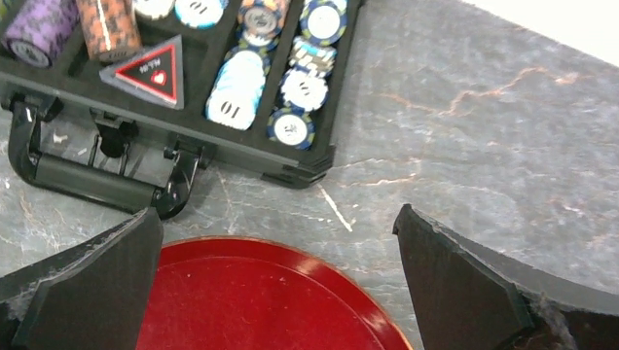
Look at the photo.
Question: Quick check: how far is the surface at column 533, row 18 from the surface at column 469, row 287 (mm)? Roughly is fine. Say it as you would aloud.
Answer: five hundred thirty-four millimetres

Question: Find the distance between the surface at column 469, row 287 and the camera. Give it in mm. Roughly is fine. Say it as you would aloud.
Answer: ninety-six millimetres

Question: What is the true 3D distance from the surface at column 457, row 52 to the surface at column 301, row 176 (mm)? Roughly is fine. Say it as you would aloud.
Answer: two hundred seventy millimetres

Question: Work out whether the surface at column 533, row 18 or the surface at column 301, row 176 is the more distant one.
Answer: the surface at column 533, row 18

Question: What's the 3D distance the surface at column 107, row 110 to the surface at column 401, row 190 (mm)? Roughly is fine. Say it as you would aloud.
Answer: two hundred fifty-eight millimetres

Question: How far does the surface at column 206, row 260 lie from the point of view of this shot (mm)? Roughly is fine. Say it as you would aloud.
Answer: three hundred nineteen millimetres

